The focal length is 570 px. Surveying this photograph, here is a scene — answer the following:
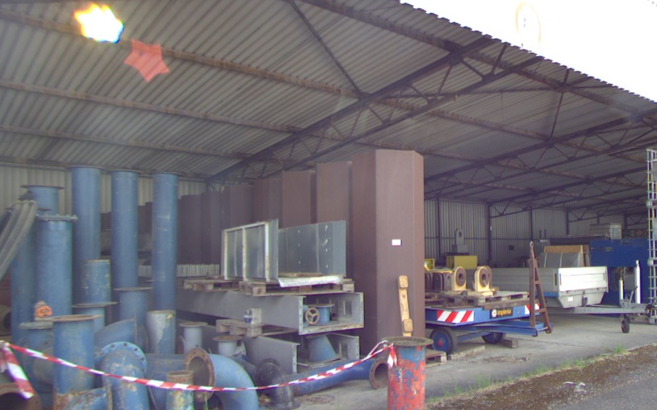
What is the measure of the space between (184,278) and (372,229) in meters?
3.56

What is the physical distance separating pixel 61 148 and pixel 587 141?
16142 mm

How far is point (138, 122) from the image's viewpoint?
14357mm

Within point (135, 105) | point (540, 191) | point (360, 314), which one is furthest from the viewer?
point (540, 191)

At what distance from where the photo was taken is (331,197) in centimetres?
794

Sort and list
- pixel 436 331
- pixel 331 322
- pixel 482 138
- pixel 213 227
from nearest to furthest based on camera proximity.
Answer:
pixel 331 322 < pixel 436 331 < pixel 213 227 < pixel 482 138

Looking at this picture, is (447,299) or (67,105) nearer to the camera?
(447,299)

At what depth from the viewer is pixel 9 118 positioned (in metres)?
13.8

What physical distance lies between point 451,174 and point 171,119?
10.5 meters

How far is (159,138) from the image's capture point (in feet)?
51.5

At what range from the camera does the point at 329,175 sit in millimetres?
7931

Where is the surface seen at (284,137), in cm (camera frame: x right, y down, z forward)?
(-115, -174, 1568)

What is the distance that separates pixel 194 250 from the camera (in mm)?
11862

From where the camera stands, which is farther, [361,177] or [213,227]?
[213,227]

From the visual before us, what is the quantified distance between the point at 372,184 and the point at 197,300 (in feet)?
10.4

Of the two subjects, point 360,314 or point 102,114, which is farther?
point 102,114

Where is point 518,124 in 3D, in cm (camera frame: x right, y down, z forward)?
(559, -227, 1630)

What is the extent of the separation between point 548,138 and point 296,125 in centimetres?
803

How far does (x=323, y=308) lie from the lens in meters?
6.50

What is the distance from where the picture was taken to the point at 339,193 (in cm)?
787

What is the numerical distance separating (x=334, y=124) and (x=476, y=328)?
7386 millimetres

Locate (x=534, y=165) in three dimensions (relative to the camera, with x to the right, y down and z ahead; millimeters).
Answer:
(7954, -1495, 21352)

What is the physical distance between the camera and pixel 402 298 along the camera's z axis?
6834 mm
